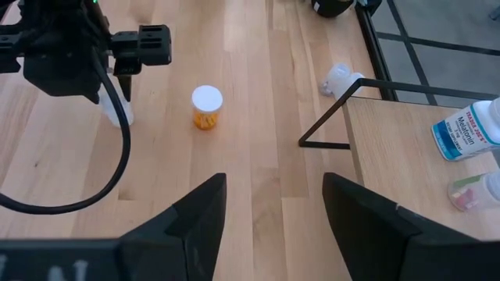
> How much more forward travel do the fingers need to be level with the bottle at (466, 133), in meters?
Approximately 0.166 m.
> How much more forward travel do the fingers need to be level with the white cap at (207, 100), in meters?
Approximately 0.266 m.
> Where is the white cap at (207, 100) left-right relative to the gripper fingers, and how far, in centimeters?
Left: 7.2 cm.
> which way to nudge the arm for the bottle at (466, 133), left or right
Right.
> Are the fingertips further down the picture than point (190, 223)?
No.
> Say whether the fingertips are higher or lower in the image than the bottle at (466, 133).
Lower.
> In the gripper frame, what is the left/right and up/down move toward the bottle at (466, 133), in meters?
Right: 0.230 m, down: 0.036 m.
